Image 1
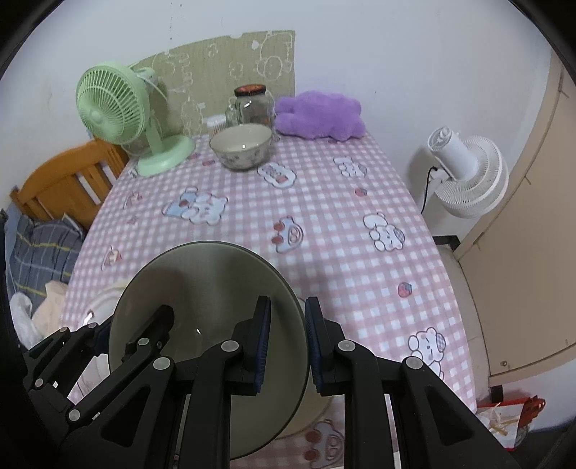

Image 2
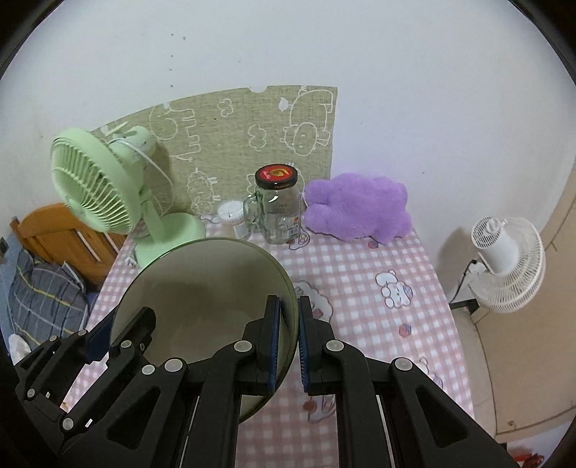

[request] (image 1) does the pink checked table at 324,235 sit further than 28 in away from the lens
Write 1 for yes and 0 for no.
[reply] 0
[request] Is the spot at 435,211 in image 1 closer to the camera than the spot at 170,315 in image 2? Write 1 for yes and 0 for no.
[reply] 0
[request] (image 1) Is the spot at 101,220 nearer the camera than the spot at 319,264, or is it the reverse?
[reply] the spot at 319,264
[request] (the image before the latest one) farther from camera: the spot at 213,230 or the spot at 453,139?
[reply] the spot at 453,139
